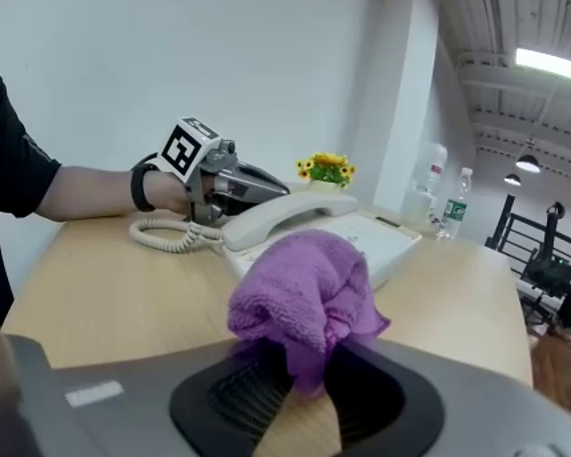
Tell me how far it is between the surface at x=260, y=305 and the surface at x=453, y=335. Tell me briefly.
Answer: Roughly 21.1 centimetres.
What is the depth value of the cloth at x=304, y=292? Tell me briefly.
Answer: Somewhere near 8.1 centimetres.
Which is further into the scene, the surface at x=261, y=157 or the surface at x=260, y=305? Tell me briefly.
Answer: That would be the surface at x=261, y=157.
